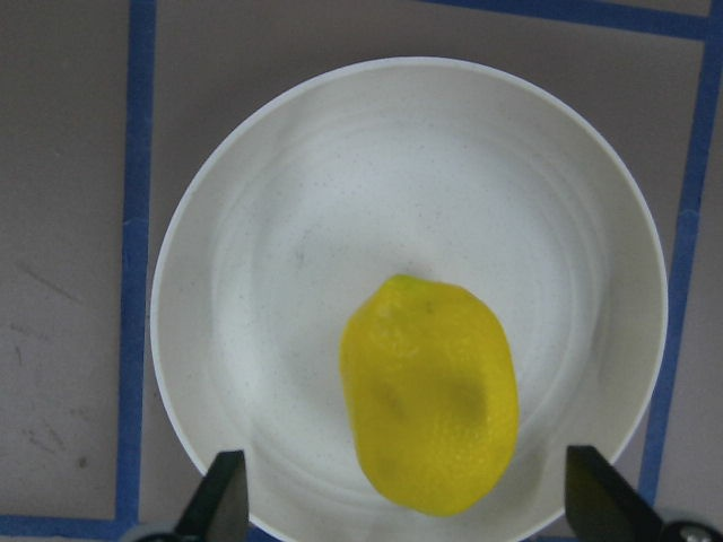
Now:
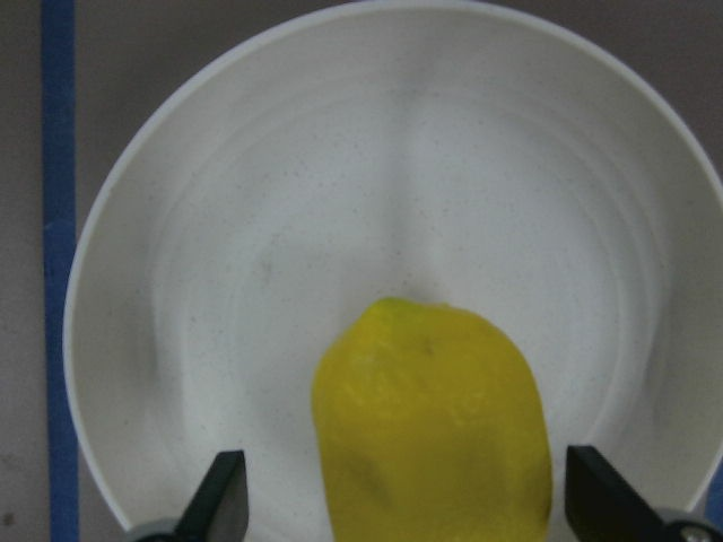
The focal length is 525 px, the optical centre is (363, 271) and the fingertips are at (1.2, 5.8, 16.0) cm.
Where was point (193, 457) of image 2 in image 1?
[239, 407]
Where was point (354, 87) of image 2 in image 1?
[370, 119]
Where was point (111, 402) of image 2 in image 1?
[180, 359]
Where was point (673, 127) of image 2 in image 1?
[606, 152]
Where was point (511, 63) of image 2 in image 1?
[488, 104]
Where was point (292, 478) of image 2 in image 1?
[316, 426]
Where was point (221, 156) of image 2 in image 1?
[268, 170]
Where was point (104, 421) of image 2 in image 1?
[175, 373]
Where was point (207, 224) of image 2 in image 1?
[255, 222]
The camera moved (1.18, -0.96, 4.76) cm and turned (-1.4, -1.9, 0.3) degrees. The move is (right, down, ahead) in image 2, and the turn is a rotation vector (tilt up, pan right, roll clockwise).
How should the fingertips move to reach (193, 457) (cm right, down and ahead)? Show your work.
Same point in image 1: (239, 407)
Lens distortion: small
Without the rotation = (239, 407) rotated by (1.4, 1.9, -0.3) degrees = (259, 393)
Shift in x = 259 - 193 = 66 px
Pixels from centre = 259 - 363 = -104 px
Depth = (focal length * move right - pixels from centre * move ahead) / shift = (525 * 1.18 - (-104) * 4.76) / 66 = (619.5 - (-495.04)) / 66 = 1114.54 / 66 = 16.9 cm
Right of the camera = (x - centre x) * depth / focal length = (193 - 363) * 16.9 / 525 = -5.5 cm
Down from the camera = (y - centre y) * depth / focal length = (457 - 271) * 16.9 / 525 = 6.0 cm
Offset = (right, down, depth) - fingertips = (-5.5, 6.0, 16.9) - (1.2, 5.8, 16.0) = (-6.7, 0.2, 0.9) cm
Would closing now pinch that exact spot? no
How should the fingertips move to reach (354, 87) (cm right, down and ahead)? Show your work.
Same point in image 1: (370, 119)
Lens distortion: small
Without the rotation = (370, 119) rotated by (1.4, 1.9, -0.3) degrees = (387, 105)
Shift in x = 387 - 354 = 33 px
Pixels from centre = 387 - 363 = 24 px
Depth = (focal length * move right - pixels from centre * move ahead) / shift = (525 * 1.18 - 24 * 4.76) / 33 = (619.5 - 114.24) / 33 = 505.26 / 33 = 15.3 cm
Right of the camera = (x - centre x) * depth / focal length = (354 - 363) * 15.3 / 525 = -0.3 cm
Down from the camera = (y - centre y) * depth / focal length = (87 - 271) * 15.3 / 525 = -5.4 cm
Offset = (right, down, depth) - fingertips = (-0.3, -5.4, 15.3) - (1.2, 5.8, 16.0) = (-1.5, -11.2, -0.7) cm
Would closing now pinch that exact spot? no
